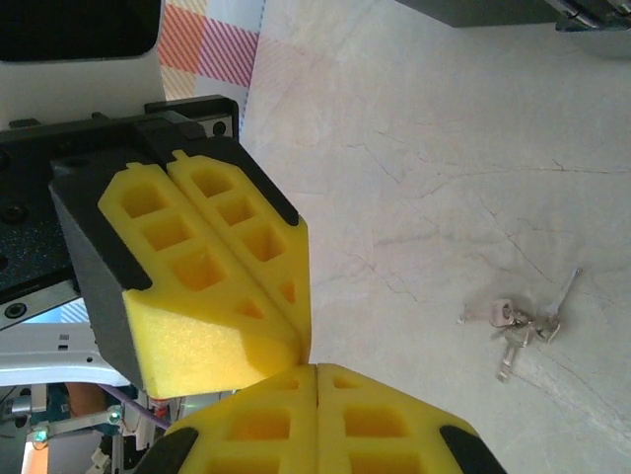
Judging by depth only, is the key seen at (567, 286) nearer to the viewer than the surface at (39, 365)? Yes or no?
yes
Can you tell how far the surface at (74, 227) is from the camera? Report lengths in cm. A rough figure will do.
9 cm
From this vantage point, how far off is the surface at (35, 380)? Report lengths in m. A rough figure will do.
0.37 m
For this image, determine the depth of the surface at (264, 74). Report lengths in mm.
556 mm
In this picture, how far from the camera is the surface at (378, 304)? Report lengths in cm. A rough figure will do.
29 cm
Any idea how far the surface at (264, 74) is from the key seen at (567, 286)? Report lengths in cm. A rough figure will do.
50 cm
